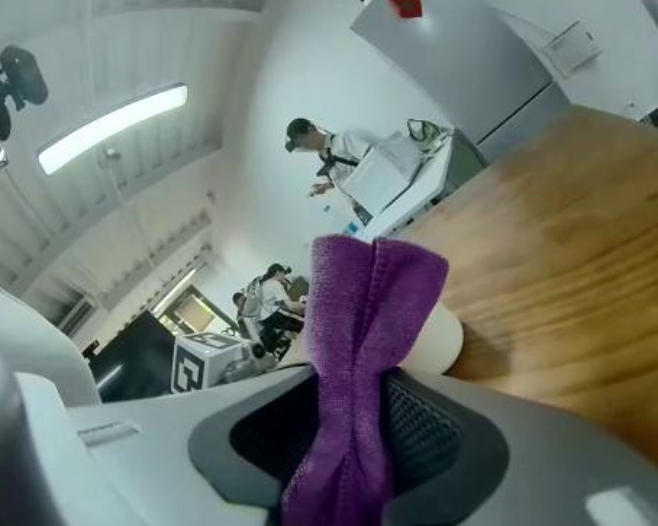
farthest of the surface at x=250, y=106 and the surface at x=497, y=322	the surface at x=250, y=106
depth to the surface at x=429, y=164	1021 mm
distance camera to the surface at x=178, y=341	210 mm
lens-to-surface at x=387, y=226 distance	795 mm
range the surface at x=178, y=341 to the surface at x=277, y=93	2562 mm
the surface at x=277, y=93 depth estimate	1950 mm
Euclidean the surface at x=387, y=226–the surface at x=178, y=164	2928 mm
